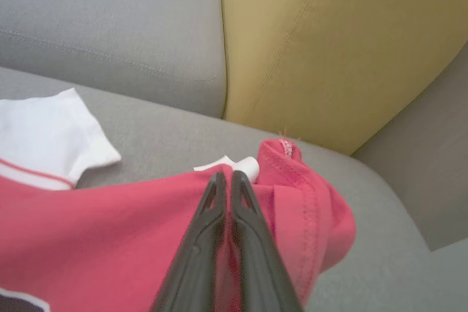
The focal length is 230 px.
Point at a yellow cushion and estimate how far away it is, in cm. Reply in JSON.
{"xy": [344, 37], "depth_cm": 33.7}
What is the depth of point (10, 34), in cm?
36.7
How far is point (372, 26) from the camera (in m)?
0.326
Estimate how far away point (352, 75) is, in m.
0.381
